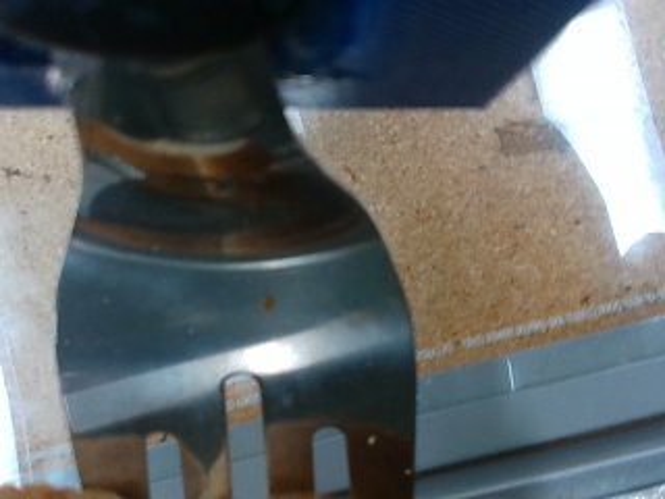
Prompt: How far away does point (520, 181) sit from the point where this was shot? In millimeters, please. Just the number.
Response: 228

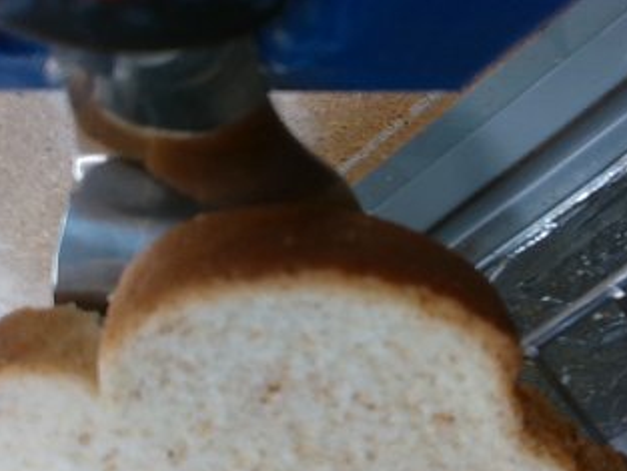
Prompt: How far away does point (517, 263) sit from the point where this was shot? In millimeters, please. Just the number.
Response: 162

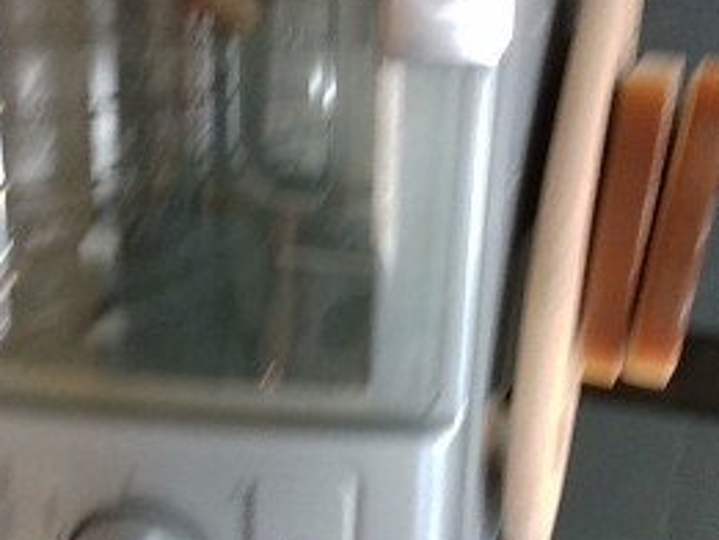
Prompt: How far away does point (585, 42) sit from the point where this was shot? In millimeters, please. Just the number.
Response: 221

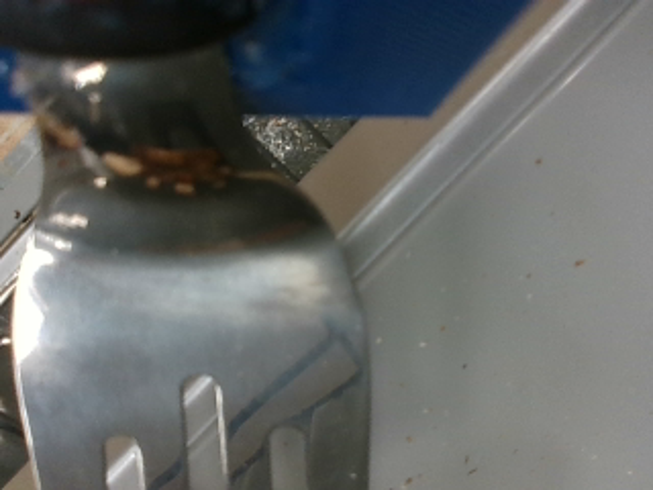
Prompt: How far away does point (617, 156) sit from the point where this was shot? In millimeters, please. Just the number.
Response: 134

